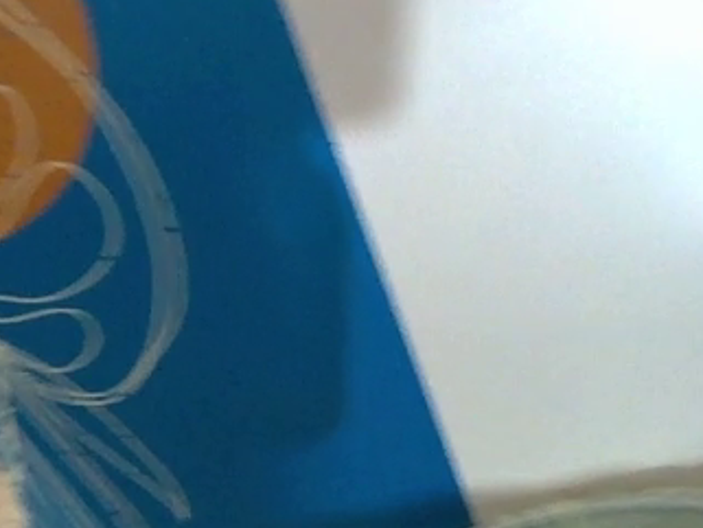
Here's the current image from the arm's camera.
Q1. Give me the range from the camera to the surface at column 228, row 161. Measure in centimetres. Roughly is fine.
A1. 32

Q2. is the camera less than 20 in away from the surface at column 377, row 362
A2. Yes.

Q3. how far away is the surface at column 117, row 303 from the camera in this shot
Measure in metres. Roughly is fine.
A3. 0.35

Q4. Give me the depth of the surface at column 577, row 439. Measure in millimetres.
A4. 349

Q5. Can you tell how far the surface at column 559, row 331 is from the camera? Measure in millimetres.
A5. 329

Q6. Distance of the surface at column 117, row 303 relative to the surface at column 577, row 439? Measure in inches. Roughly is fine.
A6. 8

